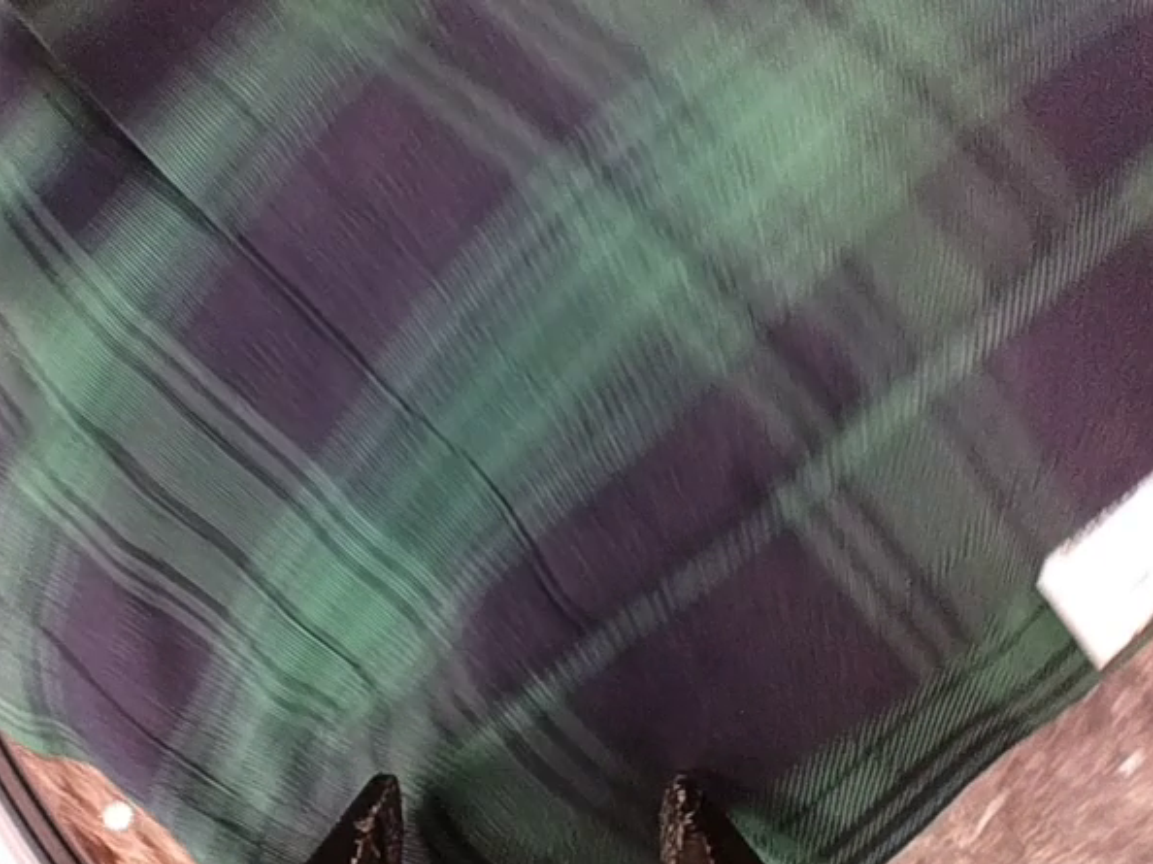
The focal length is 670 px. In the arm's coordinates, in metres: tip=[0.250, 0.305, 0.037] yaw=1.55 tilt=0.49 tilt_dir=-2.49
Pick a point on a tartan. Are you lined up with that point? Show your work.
Tartan: at (536, 408)
Going straight down, the gripper lands at: (562, 758)
Offset right in the image: about -0.004 m
Offset up in the image: about 0.060 m
Image right, in the arm's axes = (cos(yaw), sin(yaw)) = (cos(1.55), sin(1.55)) = (0.021, 1.000)
Image up, in the arm's axes = (-sin(yaw), cos(yaw)) = (-1.000, 0.021)
Move = offset right * image right + offset up * image up = -0.004 * (0.021, 1.000) + 0.060 * (-1.000, 0.021) = (-0.060, -0.003) m
New position = tip + move = (0.250, 0.305) + (-0.060, -0.003) = (0.190, 0.302) m
Length of the move = sqrt((-0.060)^2 + (-0.003)^2) = 0.060 m
Lined up (within 0.02 m)? 0.060 >= 0.02, so no
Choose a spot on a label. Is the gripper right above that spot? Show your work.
Label: at (1105, 577)
Going straight down, the gripper lands at: (562, 758)
Offset right in the image: about 0.092 m
Offset up in the image: about 0.034 m
Image right, in the arm's axes = (cos(yaw), sin(yaw)) = (cos(1.55), sin(1.55)) = (0.021, 1.000)
Image up, in the arm's axes = (-sin(yaw), cos(yaw)) = (-1.000, 0.021)
Move = offset right * image right + offset up * image up = 0.092 * (0.021, 1.000) + 0.034 * (-1.000, 0.021) = (-0.032, 0.093) m
New position = tip + move = (0.250, 0.305) + (-0.032, 0.093) = (0.218, 0.398) m
Length of the move = sqrt((-0.032)^2 + 0.093^2) = 0.098 m
Lined up (within 0.02 m)? 0.098 >= 0.02, so no
